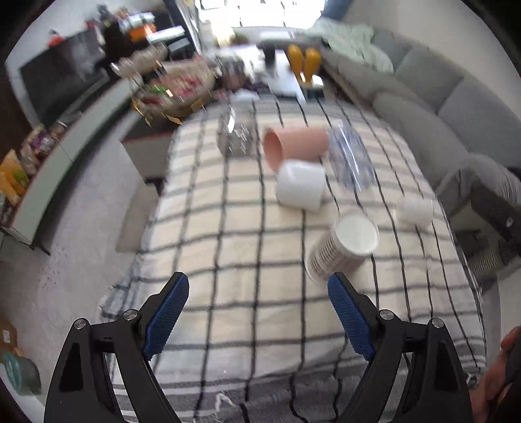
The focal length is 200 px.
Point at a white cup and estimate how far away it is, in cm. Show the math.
Pixel: (301, 181)
Edges: (277, 180), (324, 189)
Apparent size = √((324 − 277)² + (189 − 180)²) = 48 px
True size ≈ 6.5 cm
Distance from the camera = focal length × true size ÷ apparent size = 200 × 6.5 ÷ 48 = 27.1 cm
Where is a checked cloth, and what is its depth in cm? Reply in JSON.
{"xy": [257, 347], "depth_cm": 20.5}
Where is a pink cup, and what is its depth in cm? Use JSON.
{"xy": [306, 144], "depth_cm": 31.0}
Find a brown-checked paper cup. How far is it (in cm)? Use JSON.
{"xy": [351, 240], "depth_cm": 17.7}
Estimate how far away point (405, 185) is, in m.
0.334
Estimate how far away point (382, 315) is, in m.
0.066
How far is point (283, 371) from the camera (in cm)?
19.0
